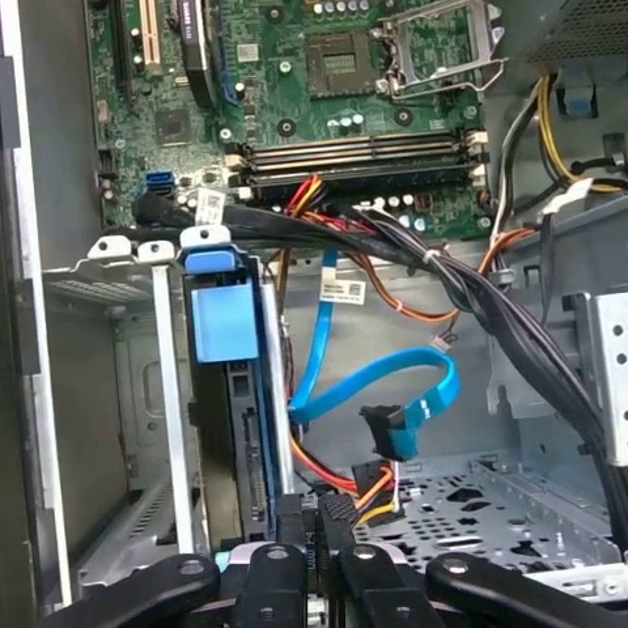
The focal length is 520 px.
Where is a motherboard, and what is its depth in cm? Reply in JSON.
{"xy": [238, 98], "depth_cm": 32.6}
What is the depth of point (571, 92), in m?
0.341
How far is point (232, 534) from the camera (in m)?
0.184
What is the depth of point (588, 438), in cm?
20.9
